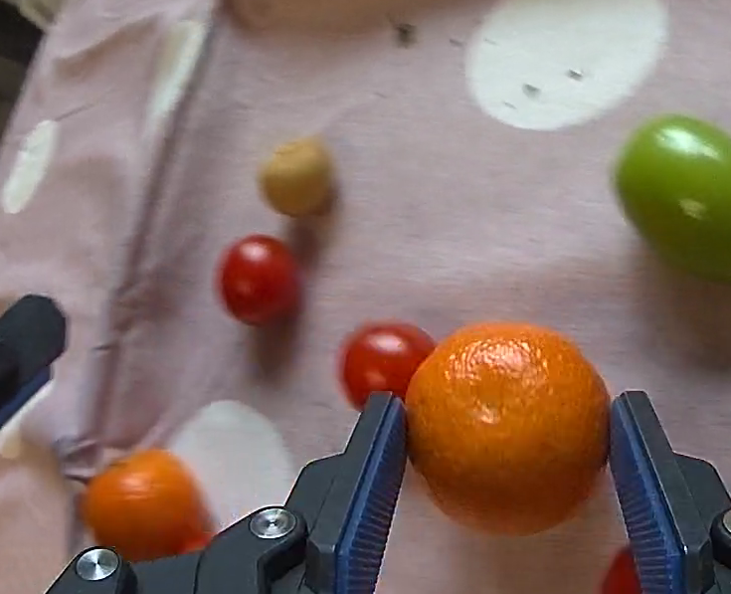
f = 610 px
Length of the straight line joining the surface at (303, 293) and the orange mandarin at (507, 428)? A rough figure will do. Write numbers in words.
eleven centimetres
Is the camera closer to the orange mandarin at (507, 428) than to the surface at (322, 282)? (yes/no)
yes
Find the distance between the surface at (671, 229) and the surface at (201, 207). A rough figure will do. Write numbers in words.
nineteen centimetres
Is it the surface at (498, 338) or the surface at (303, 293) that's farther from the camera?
the surface at (303, 293)
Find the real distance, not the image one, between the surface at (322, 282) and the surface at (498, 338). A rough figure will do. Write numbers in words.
nine centimetres
